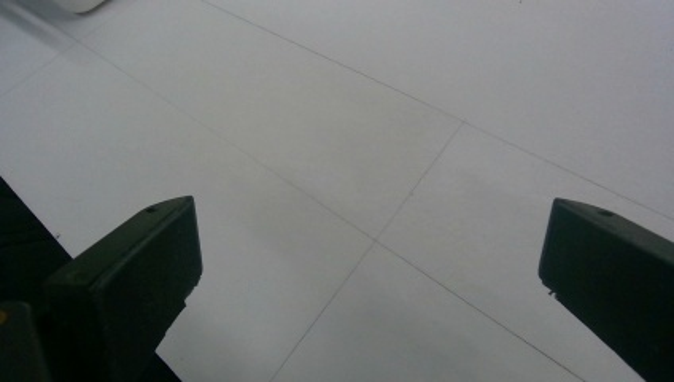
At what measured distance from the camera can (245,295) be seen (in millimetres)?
177

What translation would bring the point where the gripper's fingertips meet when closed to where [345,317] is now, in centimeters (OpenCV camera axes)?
(-0.4, 5.5, 5.4)

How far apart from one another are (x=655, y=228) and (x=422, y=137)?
0.122 m

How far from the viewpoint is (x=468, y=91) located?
0.721ft

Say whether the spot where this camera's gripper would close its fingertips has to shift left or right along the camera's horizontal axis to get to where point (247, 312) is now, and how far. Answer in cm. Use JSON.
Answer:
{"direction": "left", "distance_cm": 5.4}

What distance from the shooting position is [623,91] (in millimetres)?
205

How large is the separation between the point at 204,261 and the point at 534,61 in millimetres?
239

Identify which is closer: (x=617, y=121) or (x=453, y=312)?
(x=453, y=312)

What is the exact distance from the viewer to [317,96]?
0.233 m

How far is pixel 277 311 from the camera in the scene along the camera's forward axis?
172 mm

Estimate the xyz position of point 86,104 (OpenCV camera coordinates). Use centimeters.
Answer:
(-18.6, -6.4, 25.5)

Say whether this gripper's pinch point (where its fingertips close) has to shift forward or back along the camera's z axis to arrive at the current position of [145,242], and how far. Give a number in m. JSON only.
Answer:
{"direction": "back", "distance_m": 0.043}

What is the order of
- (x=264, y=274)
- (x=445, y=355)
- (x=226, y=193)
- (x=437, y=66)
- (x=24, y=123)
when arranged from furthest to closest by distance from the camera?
(x=24, y=123)
(x=437, y=66)
(x=226, y=193)
(x=264, y=274)
(x=445, y=355)

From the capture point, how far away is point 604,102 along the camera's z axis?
0.668 ft

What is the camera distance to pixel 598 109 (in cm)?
20.2

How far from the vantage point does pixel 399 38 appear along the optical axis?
0.815 ft

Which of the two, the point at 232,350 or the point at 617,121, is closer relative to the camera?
the point at 232,350

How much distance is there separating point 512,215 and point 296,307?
0.121 m

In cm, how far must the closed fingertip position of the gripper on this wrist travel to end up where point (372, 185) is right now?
8.6

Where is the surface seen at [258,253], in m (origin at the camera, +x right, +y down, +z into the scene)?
(-0.042, 0.034, 0.186)

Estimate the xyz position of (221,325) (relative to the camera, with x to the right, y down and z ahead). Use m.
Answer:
(-0.057, 0.067, 0.172)

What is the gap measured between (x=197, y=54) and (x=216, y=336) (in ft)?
0.680

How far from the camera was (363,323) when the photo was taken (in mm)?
164

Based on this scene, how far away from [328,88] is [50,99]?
215 millimetres

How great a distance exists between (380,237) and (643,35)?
0.220 m

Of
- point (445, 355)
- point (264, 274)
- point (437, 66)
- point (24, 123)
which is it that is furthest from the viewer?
point (24, 123)

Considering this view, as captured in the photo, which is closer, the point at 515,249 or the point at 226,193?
the point at 515,249
